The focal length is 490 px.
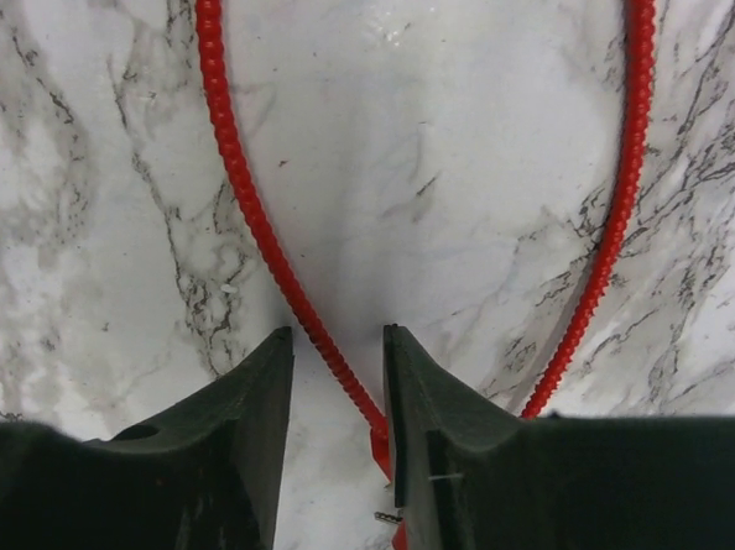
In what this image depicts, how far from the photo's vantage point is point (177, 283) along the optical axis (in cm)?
13.7

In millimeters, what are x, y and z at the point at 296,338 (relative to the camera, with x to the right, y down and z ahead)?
(-22, 20, 153)

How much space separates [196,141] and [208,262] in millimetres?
34

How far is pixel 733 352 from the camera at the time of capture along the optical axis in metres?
0.182

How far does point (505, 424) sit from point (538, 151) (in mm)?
82

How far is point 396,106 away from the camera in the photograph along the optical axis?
4.63 inches

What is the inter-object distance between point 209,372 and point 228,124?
0.082 meters

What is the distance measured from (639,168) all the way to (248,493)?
0.124 meters

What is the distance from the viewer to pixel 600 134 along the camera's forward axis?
0.128 metres

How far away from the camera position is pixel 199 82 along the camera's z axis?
10.9 cm

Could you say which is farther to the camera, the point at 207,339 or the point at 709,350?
the point at 709,350

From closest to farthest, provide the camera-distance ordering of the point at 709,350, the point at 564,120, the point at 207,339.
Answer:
1. the point at 564,120
2. the point at 207,339
3. the point at 709,350

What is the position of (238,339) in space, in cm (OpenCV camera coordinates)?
(-4.0, 2.0, 15.0)

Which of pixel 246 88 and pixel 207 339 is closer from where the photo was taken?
pixel 246 88

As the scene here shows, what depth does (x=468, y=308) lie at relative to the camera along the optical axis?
15.5cm

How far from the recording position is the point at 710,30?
117mm

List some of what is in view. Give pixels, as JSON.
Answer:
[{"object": "red cord", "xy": [229, 158]}]

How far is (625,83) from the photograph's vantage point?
0.397 feet
